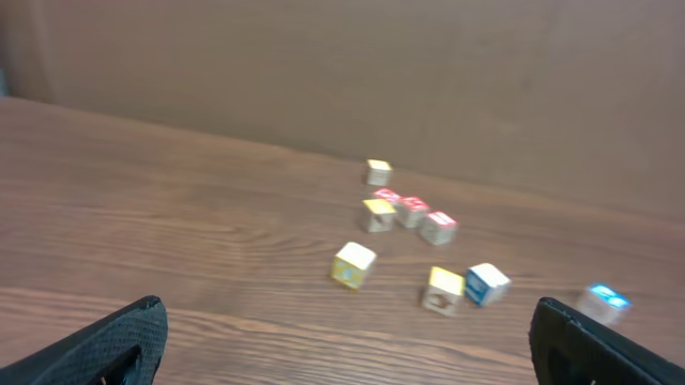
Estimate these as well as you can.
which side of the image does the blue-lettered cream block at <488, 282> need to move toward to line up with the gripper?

left

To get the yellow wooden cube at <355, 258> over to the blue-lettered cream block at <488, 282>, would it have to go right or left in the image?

right

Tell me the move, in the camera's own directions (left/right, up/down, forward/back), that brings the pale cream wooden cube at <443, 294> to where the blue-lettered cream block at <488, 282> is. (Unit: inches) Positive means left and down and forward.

[-2.0, -0.2, +0.8]

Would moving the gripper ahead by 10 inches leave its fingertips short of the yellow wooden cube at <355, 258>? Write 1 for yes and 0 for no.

0

